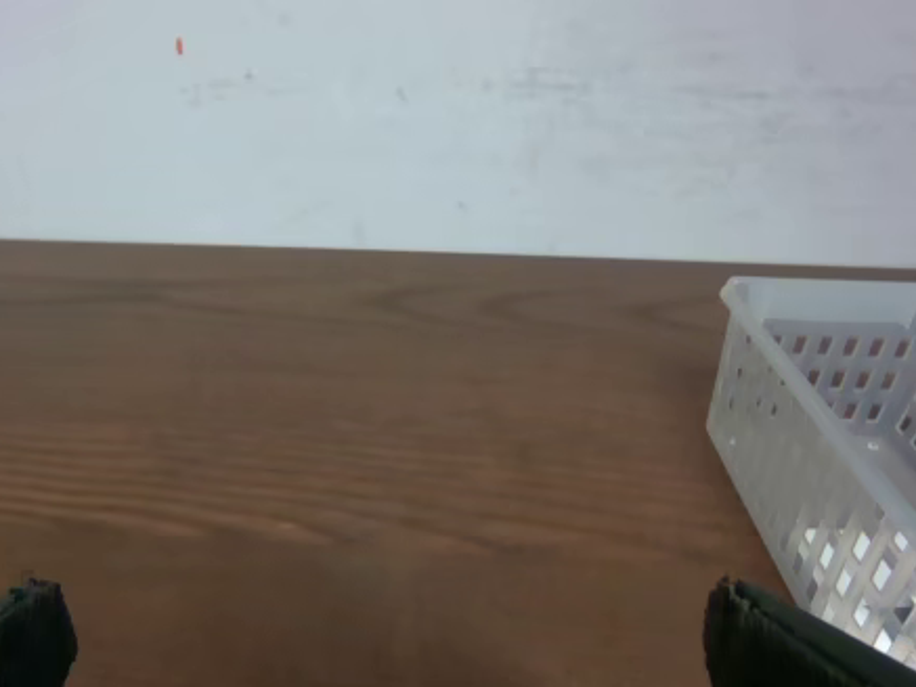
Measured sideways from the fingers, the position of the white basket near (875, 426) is 28.1 centimeters to the right.
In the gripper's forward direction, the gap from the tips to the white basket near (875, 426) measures 26.2 centimeters.
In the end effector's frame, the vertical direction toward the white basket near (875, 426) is down.
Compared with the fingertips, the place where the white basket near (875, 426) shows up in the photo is higher.
